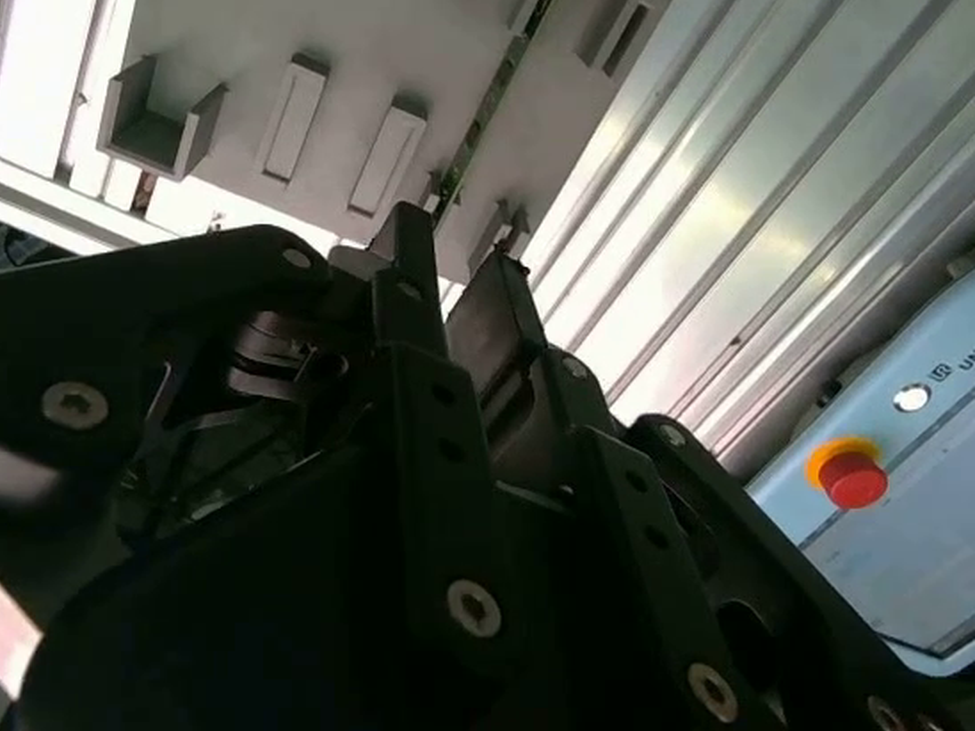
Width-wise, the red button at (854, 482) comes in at 1.0 in.
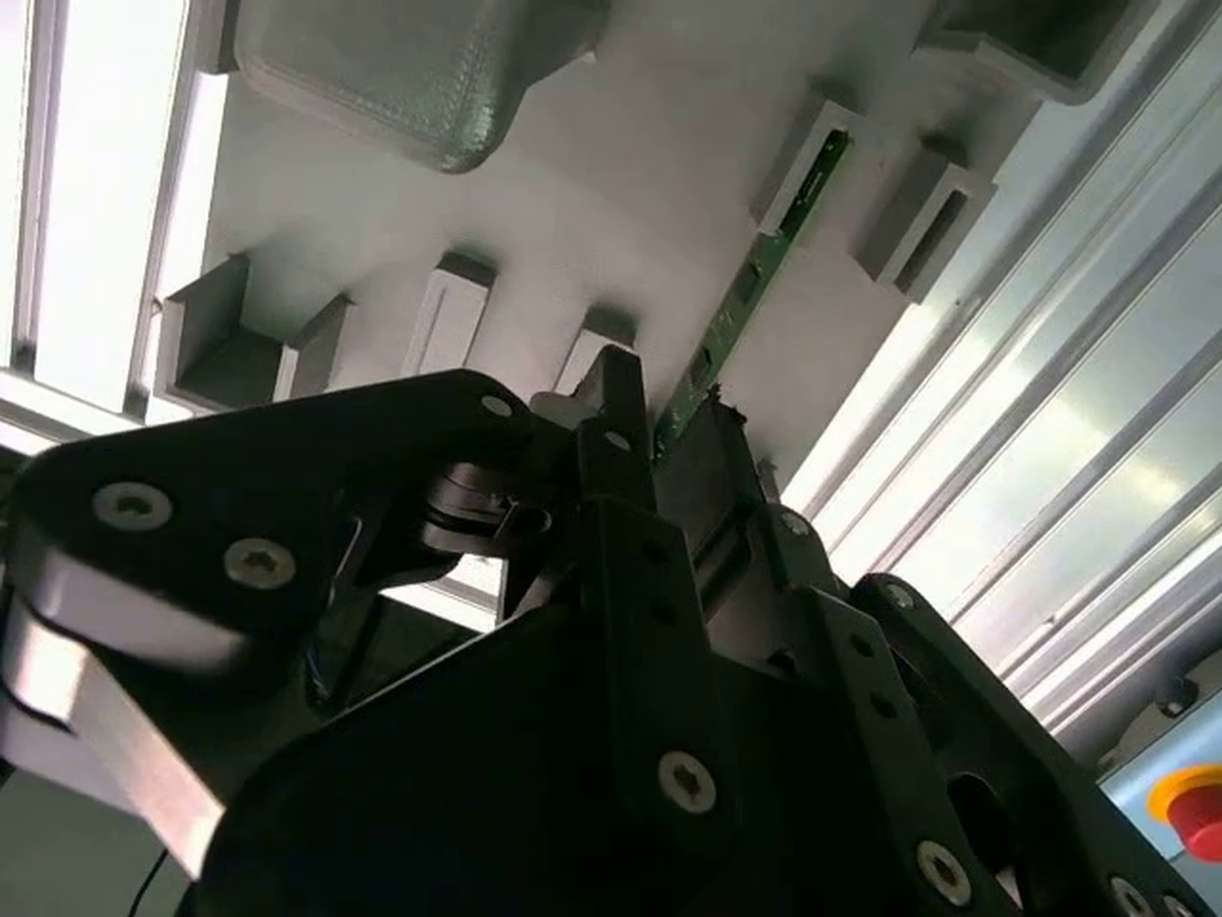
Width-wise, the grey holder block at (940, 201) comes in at 0.9 in.
